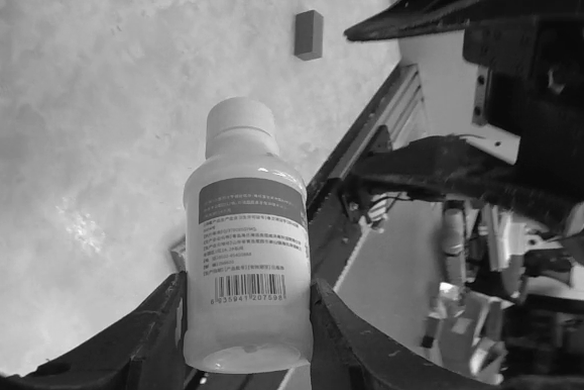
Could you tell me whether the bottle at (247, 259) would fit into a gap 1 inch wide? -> No
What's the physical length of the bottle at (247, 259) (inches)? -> 4.0 inches
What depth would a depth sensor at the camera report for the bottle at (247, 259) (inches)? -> 5.1 inches
